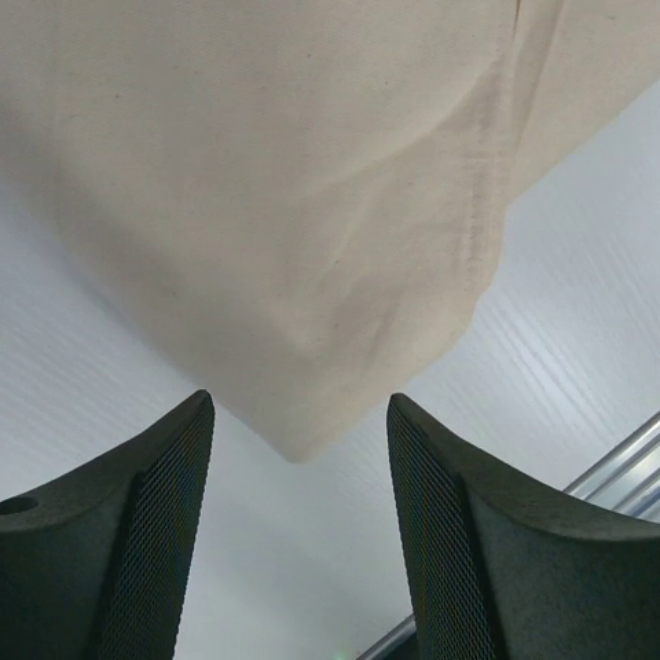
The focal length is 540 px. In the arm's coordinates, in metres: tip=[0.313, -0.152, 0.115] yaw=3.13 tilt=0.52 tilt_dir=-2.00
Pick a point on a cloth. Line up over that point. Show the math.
Cloth: pixel (281, 178)
Going straight down, the gripper lands at: (248, 294)
Offset right in the image ≈ 0.006 m
Offset up in the image ≈ 0.056 m
Image right, in the arm's axes = (cos(yaw), sin(yaw)) = (cos(3.13), sin(3.13)) = (-1.000, 0.012)
Image up, in the arm's axes = (-sin(yaw), cos(yaw)) = (-0.012, -1.000)
Move = offset right × image right + offset up × image up = 0.006 × (-1.000, 0.012) + 0.056 × (-0.012, -1.000) = (-0.007, -0.056) m
Target = tip + move = (0.313, -0.152) + (-0.007, -0.056) = (0.306, -0.208) m
Length of the move = √((-0.007)² + (-0.056)²) = 0.056 m
Lined up to begin with (within 0.02 m)? 0.056 ≥ 0.02, so no
